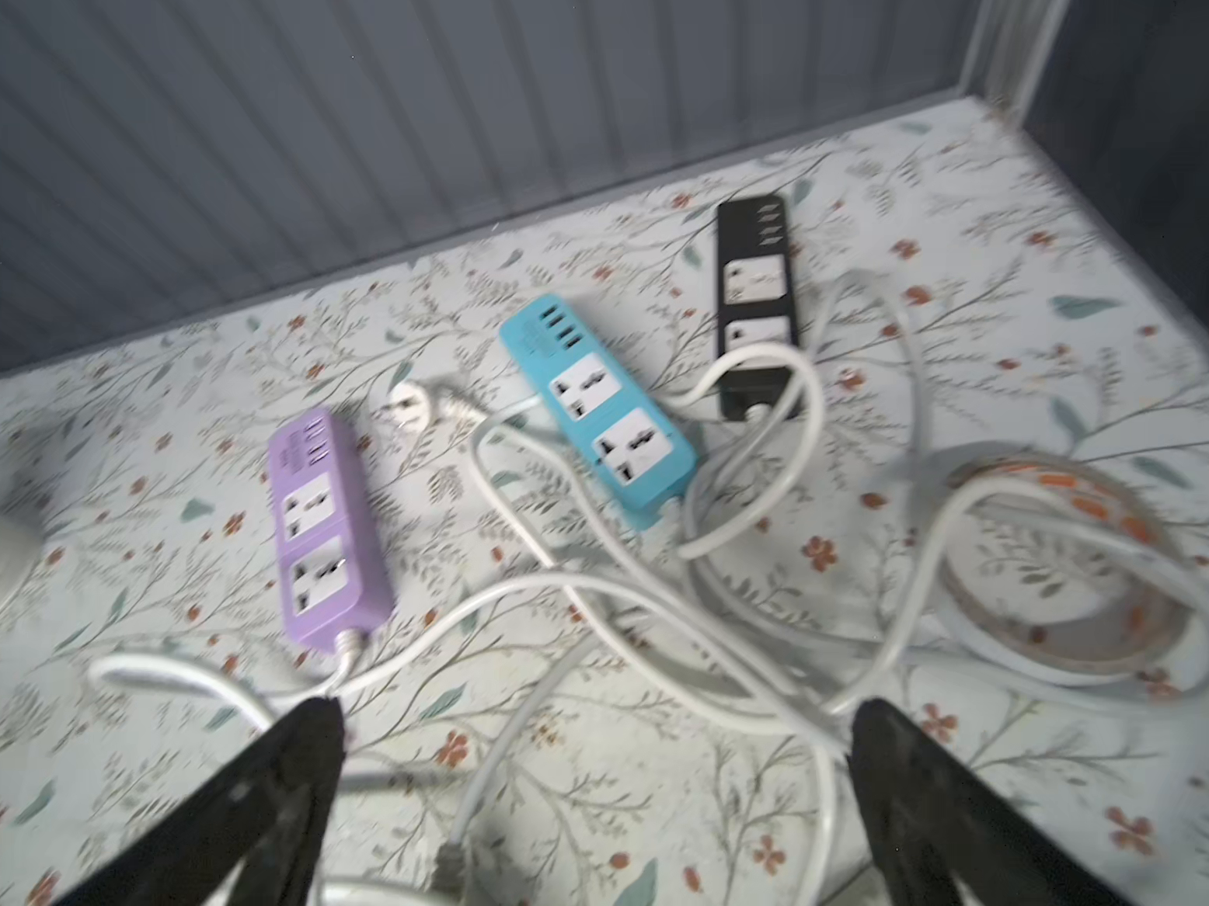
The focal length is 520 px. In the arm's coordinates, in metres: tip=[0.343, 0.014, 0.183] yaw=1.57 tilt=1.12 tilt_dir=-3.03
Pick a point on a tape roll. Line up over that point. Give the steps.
Tape roll: pixel (1065, 563)
Where the gripper would land: (694, 803)
Gap right in the image ≈ 0.178 m
Gap up in the image ≈ 0.084 m
Image right, in the arm's axes = (cos(yaw), sin(yaw)) = (cos(1.57), sin(1.57)) = (0.001, 1.000)
Image up, in the arm's axes = (-sin(yaw), cos(yaw)) = (-1.000, 0.001)
Move = gap right · image right + gap up · image up = 0.178 · (0.001, 1.000) + 0.084 · (-1.000, 0.001) = (-0.084, 0.178) m
Target = tip + move = (0.343, 0.014) + (-0.084, 0.178) = (0.259, 0.192) m
Length of the move = √((-0.084)² + 0.178²) = 0.197 m
Lined up to begin with (within 0.02 m)? 0.197 ≥ 0.02, so no
